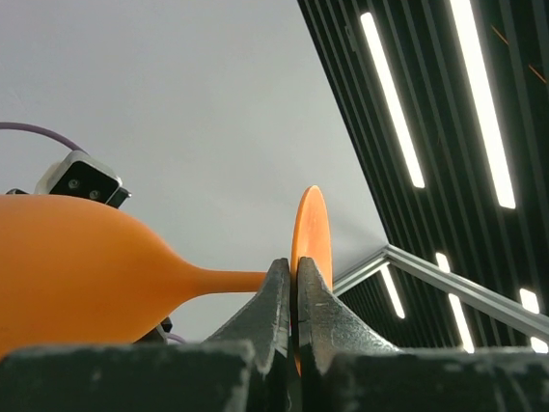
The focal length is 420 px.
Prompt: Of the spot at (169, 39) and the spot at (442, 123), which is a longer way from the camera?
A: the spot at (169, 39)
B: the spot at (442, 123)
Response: B

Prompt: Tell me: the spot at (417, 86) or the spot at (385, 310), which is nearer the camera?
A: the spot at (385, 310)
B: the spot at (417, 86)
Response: B

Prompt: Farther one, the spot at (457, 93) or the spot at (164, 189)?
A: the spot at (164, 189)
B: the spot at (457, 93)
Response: B

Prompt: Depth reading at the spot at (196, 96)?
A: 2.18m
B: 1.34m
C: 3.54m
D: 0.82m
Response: D

